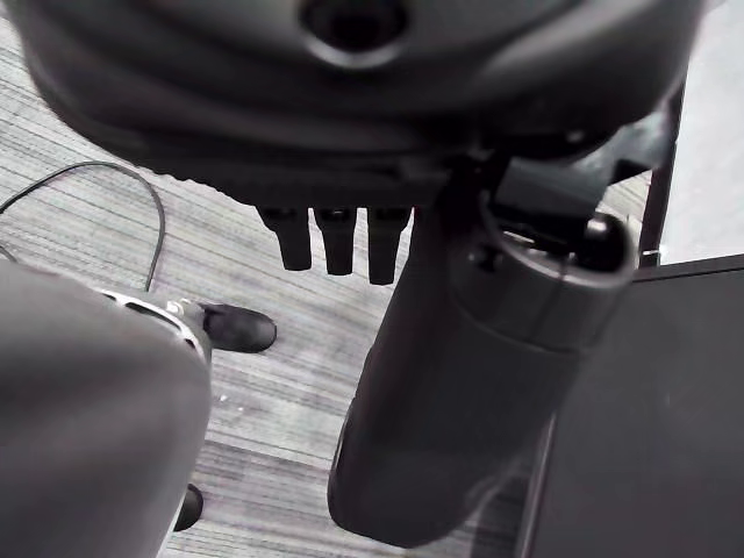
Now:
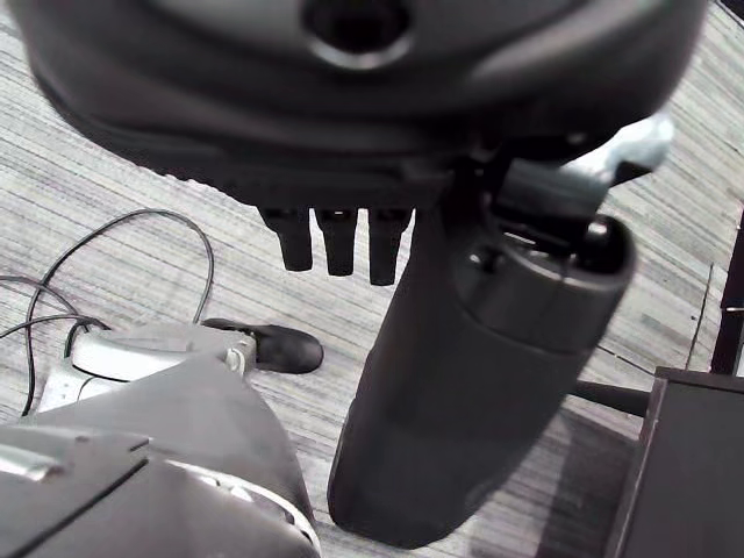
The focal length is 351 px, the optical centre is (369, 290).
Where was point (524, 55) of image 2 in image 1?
on the gripper
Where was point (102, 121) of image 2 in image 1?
on the gripper
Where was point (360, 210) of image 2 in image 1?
on the gripper
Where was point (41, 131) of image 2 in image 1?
hidden
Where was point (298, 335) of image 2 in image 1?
on the gripper
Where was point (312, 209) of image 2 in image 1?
on the gripper
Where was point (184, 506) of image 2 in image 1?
hidden
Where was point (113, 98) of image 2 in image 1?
on the gripper
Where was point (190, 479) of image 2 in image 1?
hidden
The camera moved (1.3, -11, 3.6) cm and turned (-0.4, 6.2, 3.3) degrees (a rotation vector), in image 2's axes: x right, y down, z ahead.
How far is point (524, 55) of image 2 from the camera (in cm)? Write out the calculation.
In image 1: it moves with the camera, so can't triangulate
Depth ≈ 4.5 cm
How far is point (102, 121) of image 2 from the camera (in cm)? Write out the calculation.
In image 1: it moves with the camera, so can't triangulate
Depth ≈ 5.6 cm
